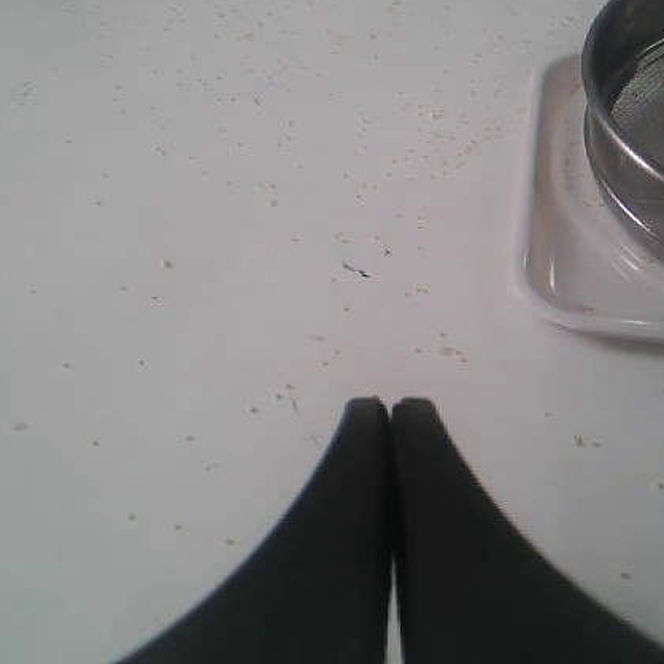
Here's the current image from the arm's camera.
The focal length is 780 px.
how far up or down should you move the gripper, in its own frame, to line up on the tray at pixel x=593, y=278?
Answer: 5.0cm down
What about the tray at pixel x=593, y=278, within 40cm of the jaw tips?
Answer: Yes
